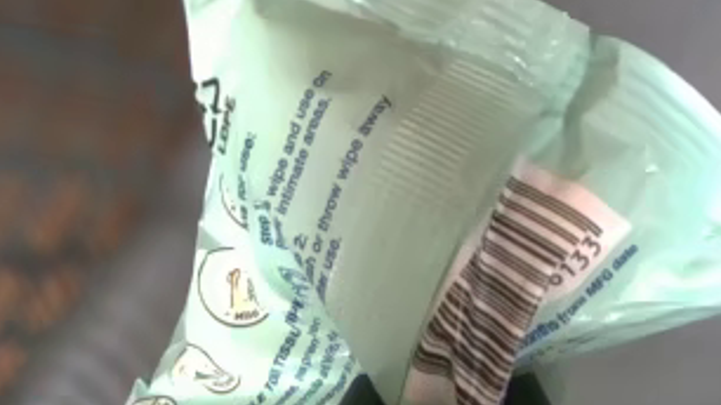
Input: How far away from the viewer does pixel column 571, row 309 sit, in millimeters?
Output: approximately 83 mm
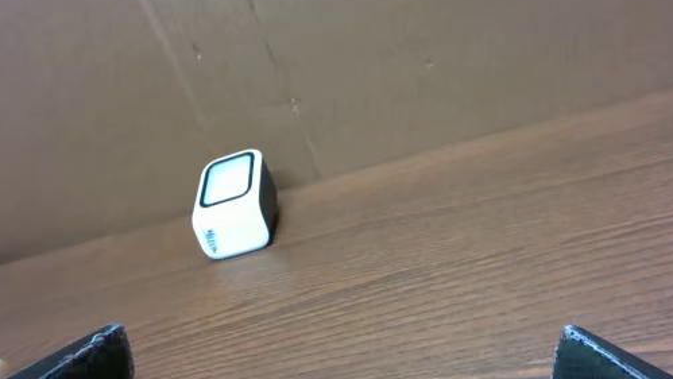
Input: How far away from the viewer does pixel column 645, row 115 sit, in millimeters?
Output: approximately 500 mm
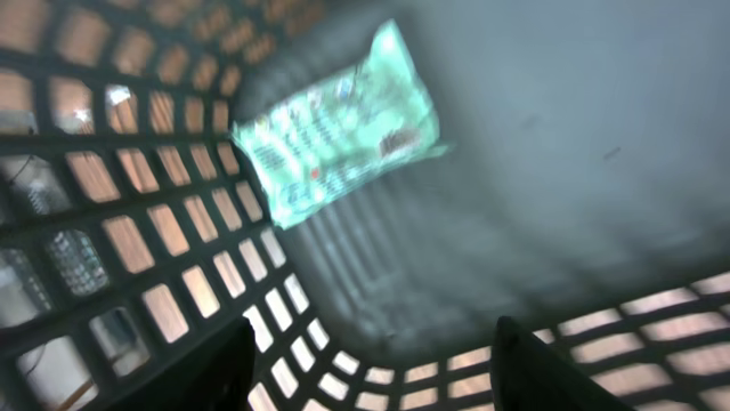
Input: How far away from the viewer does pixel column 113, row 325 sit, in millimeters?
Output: approximately 148 mm
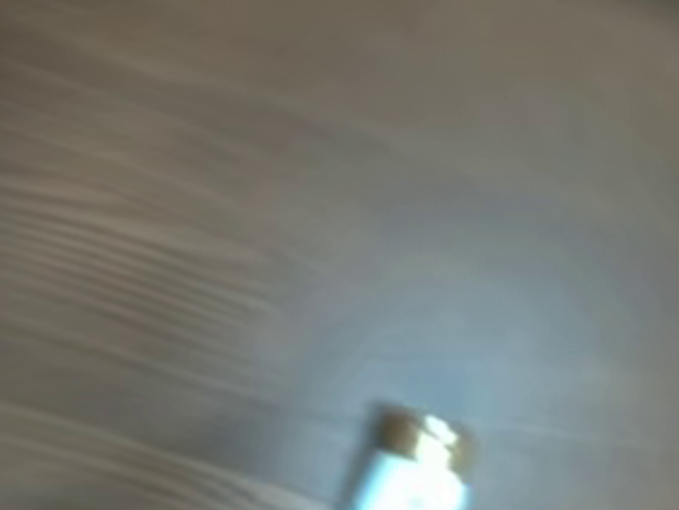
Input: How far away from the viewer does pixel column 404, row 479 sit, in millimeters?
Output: approximately 395 mm
